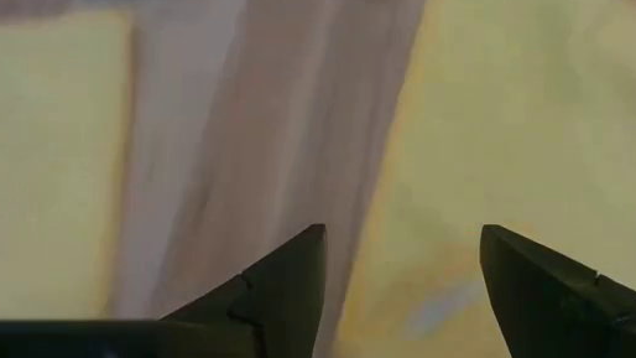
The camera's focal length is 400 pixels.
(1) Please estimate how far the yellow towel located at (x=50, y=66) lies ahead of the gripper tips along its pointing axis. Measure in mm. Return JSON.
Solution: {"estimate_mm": 99}
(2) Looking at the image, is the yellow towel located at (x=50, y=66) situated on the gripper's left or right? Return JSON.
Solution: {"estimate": "left"}
